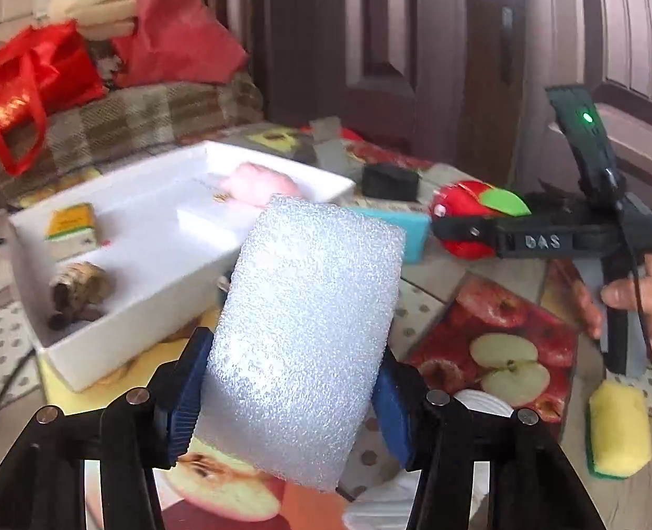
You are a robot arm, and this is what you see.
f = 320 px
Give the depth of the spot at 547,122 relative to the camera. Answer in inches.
19.7

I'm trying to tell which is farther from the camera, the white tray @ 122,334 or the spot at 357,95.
spot at 357,95

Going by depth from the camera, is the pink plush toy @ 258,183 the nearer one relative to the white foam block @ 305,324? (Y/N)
N.

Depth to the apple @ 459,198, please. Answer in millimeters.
227

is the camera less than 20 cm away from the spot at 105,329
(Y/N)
Y.

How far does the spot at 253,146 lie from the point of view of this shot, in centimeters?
52.0

